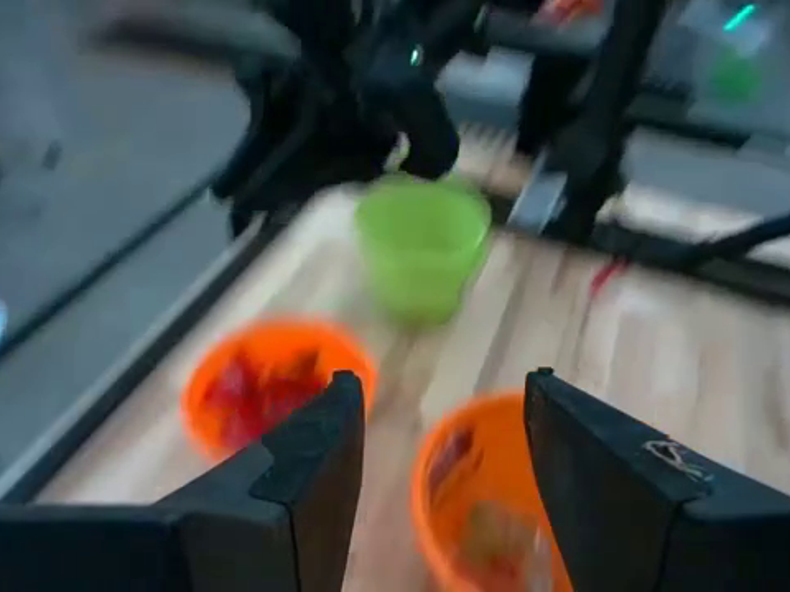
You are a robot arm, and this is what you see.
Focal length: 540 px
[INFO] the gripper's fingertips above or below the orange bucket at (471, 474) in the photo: above
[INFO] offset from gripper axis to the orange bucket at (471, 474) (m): right by 0.049 and down by 0.226
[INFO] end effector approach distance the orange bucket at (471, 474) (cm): 26.4
